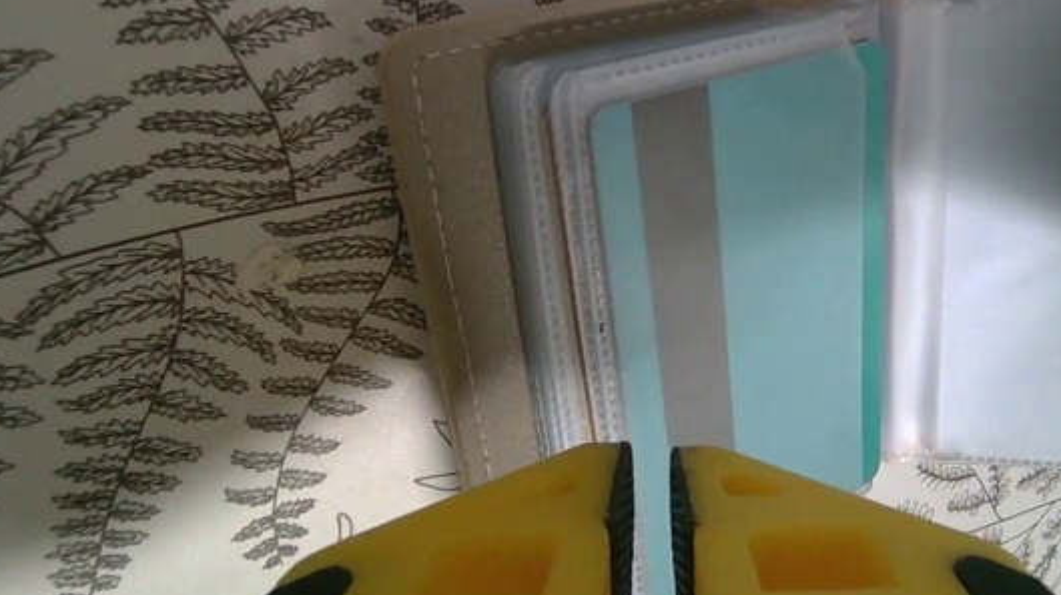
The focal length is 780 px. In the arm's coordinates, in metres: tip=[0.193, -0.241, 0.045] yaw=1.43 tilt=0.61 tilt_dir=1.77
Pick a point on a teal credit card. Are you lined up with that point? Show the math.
Teal credit card: pixel (741, 183)
Where the gripper would land if lowered straight down: (565, 400)
Offset right in the image ≈ 0.029 m
Offset up in the image ≈ 0.027 m
Image right, in the arm's axes = (cos(yaw), sin(yaw)) = (cos(1.43), sin(1.43)) = (0.140, 0.990)
Image up, in the arm's axes = (-sin(yaw), cos(yaw)) = (-0.990, 0.140)
Move = offset right · image right + offset up · image up = 0.029 · (0.140, 0.990) + 0.027 · (-0.990, 0.140) = (-0.023, 0.032) m
Goal = tip + move = (0.193, -0.241) + (-0.023, 0.032) = (0.170, -0.209) m
Distance to move = √((-0.023)² + 0.032²) = 0.039 m
Lined up (within 0.02 m)? 0.039 ≥ 0.02, so no
